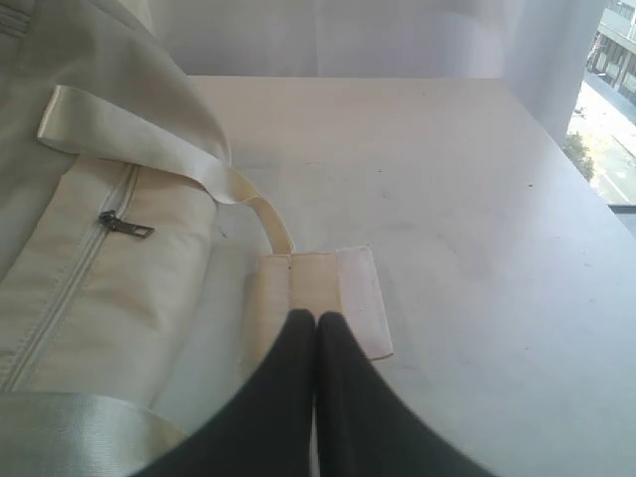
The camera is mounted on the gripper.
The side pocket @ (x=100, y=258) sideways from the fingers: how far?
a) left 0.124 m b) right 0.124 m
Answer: a)
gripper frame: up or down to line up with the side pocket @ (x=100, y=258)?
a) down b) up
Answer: a)
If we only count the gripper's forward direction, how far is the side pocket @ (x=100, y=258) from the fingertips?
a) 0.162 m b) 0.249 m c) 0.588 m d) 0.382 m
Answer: a)
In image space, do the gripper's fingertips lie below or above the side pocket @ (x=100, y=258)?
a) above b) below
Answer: b)
